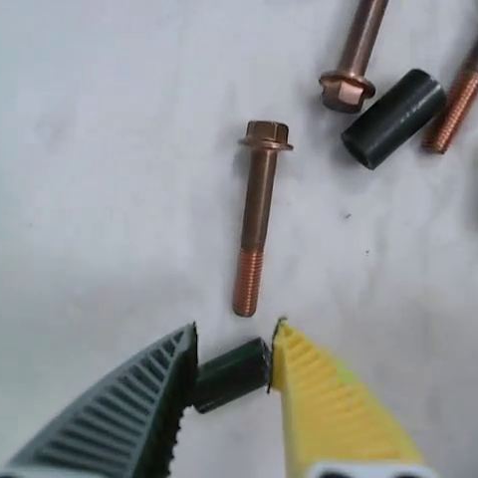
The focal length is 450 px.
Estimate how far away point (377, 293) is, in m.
0.175
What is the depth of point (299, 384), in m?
0.087
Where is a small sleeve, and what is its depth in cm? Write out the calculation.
Position in the image: (231, 374)
Edges: (221, 354), (239, 397)
Size in the image = sqrt((239 - 221)^2 + (397 - 354)^2) = 47 px
Actual size: about 1.8 cm
Distance from the camera = focal length * actual size / size in the image = 450 * 1.8 / 47 = 17.2 cm
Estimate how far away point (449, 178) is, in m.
0.168
